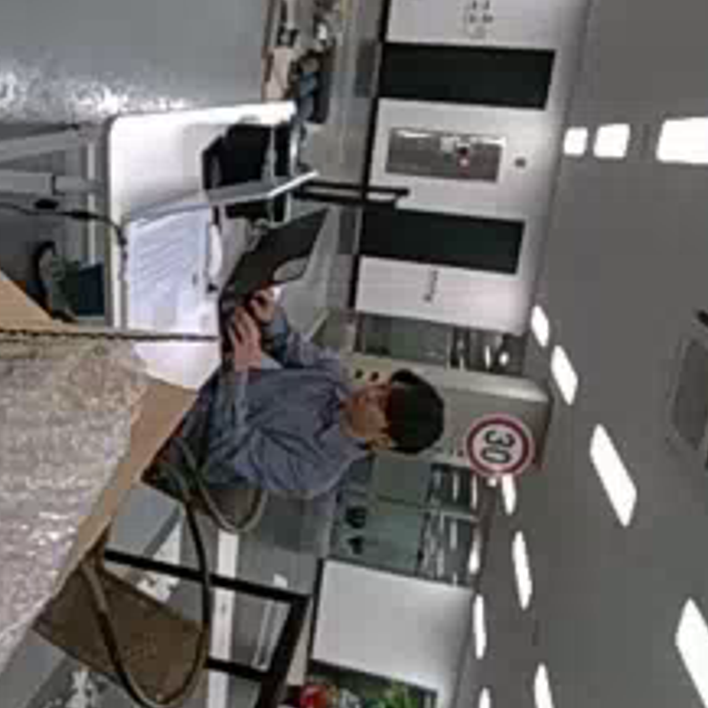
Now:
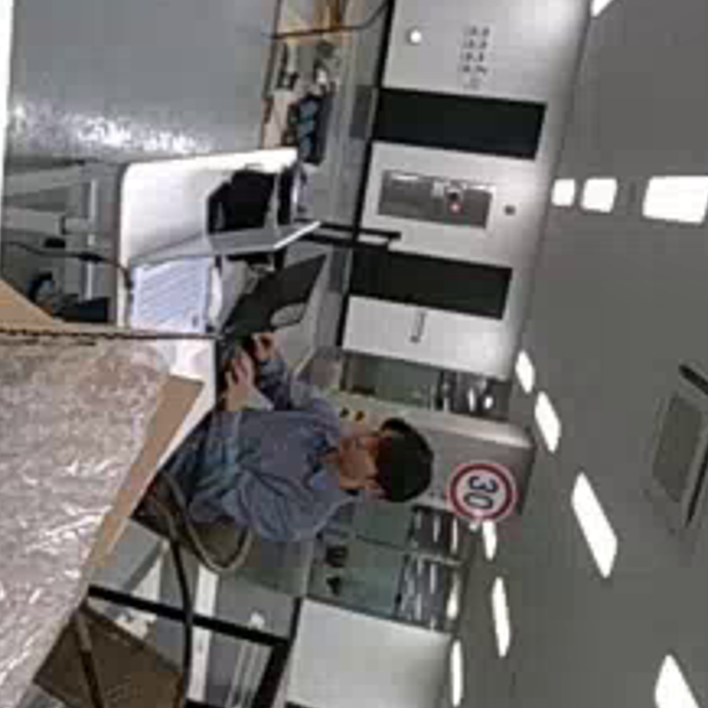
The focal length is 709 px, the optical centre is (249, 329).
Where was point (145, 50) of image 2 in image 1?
[137, 10]
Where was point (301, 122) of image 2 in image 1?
[303, 80]
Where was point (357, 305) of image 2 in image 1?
[368, 265]
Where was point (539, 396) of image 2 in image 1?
[555, 350]
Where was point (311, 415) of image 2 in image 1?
[320, 373]
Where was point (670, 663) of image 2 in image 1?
[691, 609]
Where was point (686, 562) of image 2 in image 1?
[706, 508]
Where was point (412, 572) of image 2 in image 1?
[433, 530]
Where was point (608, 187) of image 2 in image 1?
[621, 133]
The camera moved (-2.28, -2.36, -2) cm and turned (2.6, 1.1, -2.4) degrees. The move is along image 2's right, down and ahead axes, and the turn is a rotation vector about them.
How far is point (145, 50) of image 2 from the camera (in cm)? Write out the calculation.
Same point in image 1: (137, 10)
Lens distortion: small
With the camera's turn undone = (137, 10) rotated by (-2.6, -1.1, 2.4) degrees = (138, 42)
Disparity in y = 42 − 50 = -8 px, too small to triangulate
Depth by eye ≈ 277.8 cm
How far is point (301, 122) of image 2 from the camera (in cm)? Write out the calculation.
Same point in image 1: (303, 80)
Lens distortion: small
With the camera's turn undone = (303, 80) rotated by (-2.6, -1.1, 2.4) degrees = (298, 118)
Disparity in y = 118 − 122 = -4 px, too small to triangulate
Depth by eye ≈ 511.2 cm
